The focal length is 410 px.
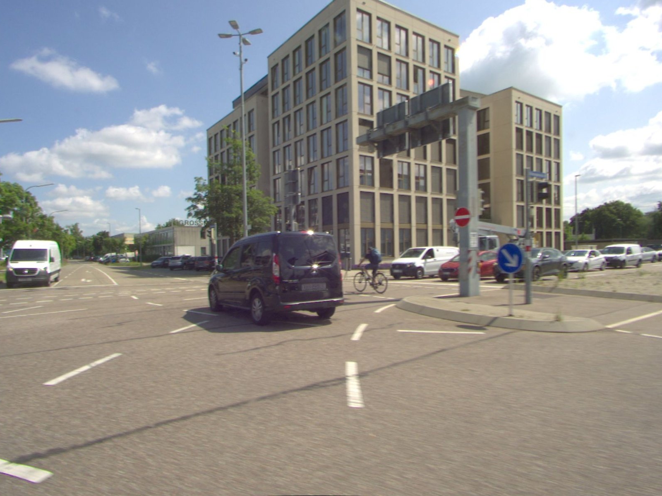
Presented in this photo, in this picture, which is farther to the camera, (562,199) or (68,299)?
(562,199)

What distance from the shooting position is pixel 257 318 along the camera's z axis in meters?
9.48

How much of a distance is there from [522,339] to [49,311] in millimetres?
11987

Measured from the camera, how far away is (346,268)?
8333 millimetres

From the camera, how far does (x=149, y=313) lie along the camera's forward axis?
34.1 ft

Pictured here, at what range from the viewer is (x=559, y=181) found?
6587cm

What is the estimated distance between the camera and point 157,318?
9.60 meters

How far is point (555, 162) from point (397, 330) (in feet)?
222

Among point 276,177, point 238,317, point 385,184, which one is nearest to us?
point 238,317

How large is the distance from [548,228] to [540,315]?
6083 centimetres

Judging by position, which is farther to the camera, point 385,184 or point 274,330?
point 385,184

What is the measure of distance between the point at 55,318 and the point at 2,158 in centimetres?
2213

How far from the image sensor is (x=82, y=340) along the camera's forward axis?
706 centimetres

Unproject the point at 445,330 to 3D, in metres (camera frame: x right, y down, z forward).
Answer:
(2.22, 1.55, 7.98)

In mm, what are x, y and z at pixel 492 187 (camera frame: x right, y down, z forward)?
(23359, -8374, 60079)

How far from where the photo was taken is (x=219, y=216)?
3361cm

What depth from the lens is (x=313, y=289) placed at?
777cm

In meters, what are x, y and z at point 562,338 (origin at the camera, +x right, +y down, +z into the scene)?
(4.07, 1.54, 7.33)

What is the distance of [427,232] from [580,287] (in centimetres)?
3239

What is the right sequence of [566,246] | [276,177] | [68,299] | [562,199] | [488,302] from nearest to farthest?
[488,302]
[68,299]
[276,177]
[562,199]
[566,246]

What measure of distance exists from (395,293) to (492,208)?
50533mm

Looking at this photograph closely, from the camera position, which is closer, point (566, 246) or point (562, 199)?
point (562, 199)

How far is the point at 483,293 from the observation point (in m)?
14.3
